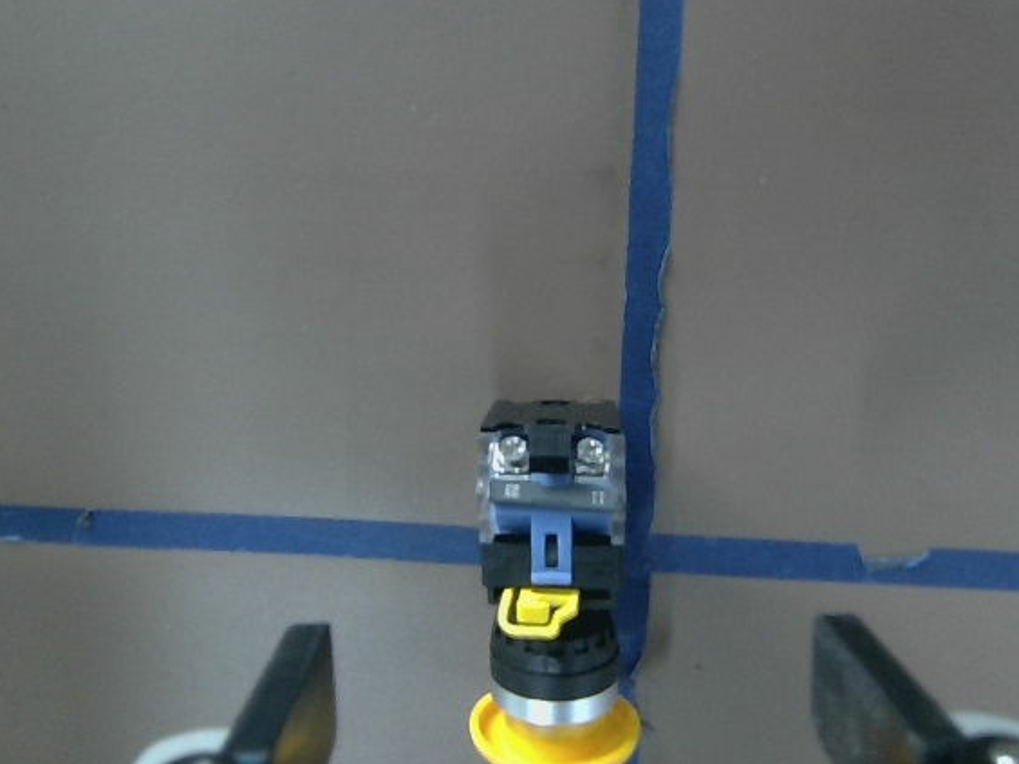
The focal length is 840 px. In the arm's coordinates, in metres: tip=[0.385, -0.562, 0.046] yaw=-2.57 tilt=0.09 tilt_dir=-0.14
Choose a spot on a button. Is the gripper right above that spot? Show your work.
Button: pixel (550, 600)
Where the gripper would land: (569, 625)
Error right in the picture ≈ -0.004 m
Error up in the picture ≈ 0.005 m
Picture right, in the arm's axes = (cos(yaw), sin(yaw)) = (cos(-2.57), sin(-2.57)) = (-0.841, -0.541)
Picture up, in the arm's axes = (-sin(yaw), cos(yaw)) = (0.541, -0.841)
Move = error right × picture right + error up × picture up = -0.004 × (-0.841, -0.541) + 0.005 × (0.541, -0.841) = (0.006, -0.002) m
New position = tip + move = (0.385, -0.562) + (0.006, -0.002) = (0.391, -0.564) m
Distance to move = √(0.006² + (-0.002)²) = 0.006 m
Lined up (within 0.02 m)? 0.006 < 0.02, so yes
